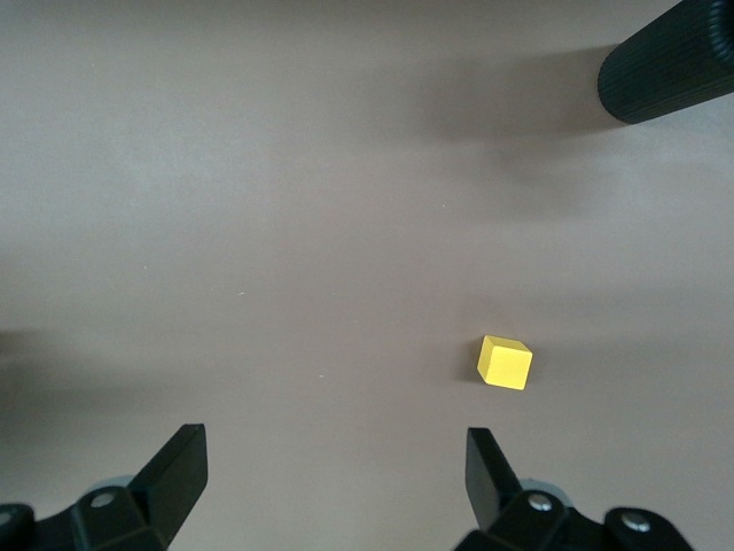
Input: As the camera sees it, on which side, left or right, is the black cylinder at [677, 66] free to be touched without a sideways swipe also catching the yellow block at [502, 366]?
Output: right
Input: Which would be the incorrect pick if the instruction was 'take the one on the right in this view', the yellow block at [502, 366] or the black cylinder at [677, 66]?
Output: the yellow block
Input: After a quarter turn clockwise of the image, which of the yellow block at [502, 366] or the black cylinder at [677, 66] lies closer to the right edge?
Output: the black cylinder
